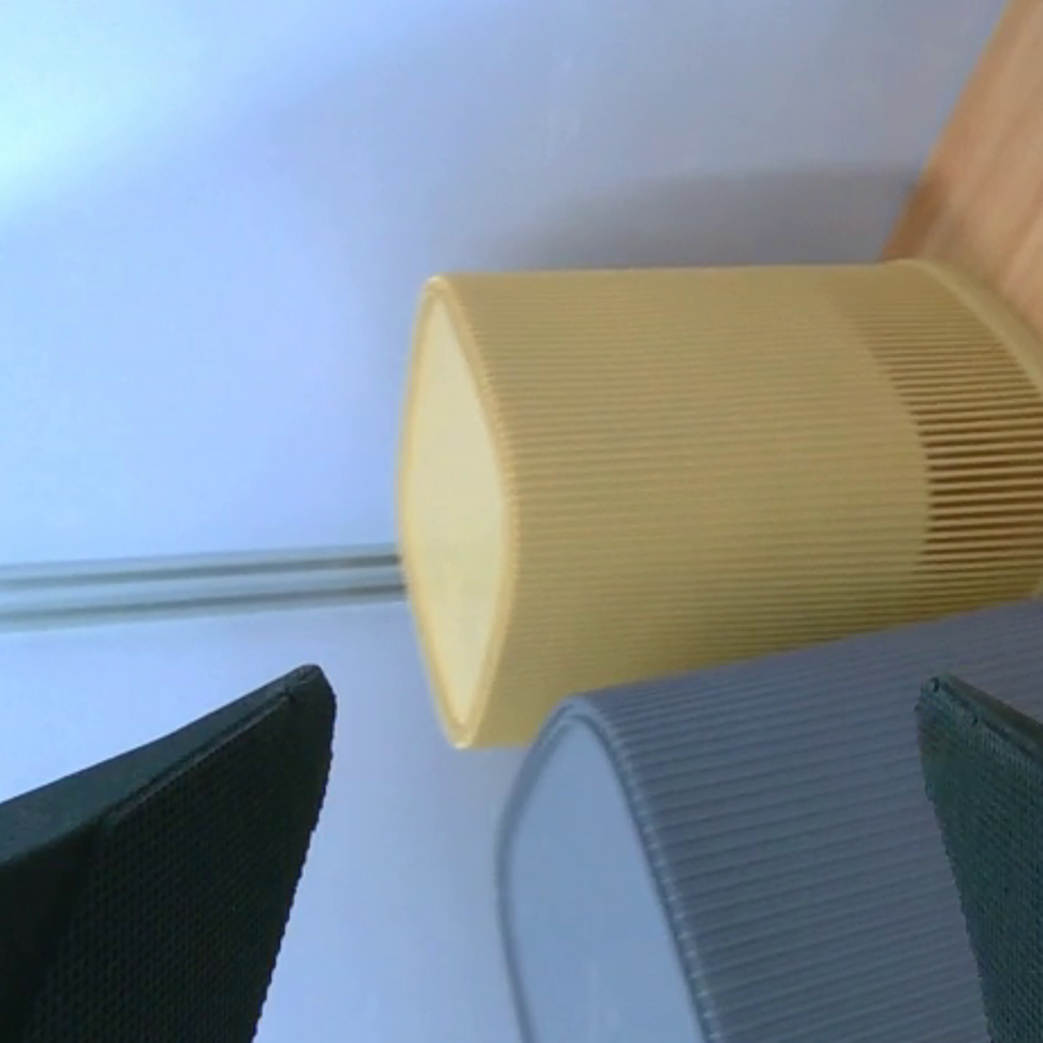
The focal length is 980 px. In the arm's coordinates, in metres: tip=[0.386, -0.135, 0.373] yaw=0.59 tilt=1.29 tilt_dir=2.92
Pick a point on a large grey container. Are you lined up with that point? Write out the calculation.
Large grey container: pixel (740, 949)
Spot straight below the gripper: right of the picture
Offset right in the picture ≈ -0.088 m
Offset up in the picture ≈ -0.103 m
Picture right, in the arm's axes = (cos(yaw), sin(yaw)) = (cos(0.59), sin(0.59)) = (0.831, 0.556)
Picture up, in the arm's axes = (-sin(yaw), cos(yaw)) = (-0.556, 0.831)
Move = offset right · picture right + offset up · picture up = -0.088 · (0.831, 0.556) + (-0.103) · (-0.556, 0.831) = (-0.016, -0.135) m
New position = tip + move = (0.386, -0.135) + (-0.016, -0.135) = (0.370, -0.270) m
Distance to move = √((-0.016)² + (-0.135)²) = 0.136 m
Lined up (within 0.02 m)? 0.136 ≥ 0.02, so no
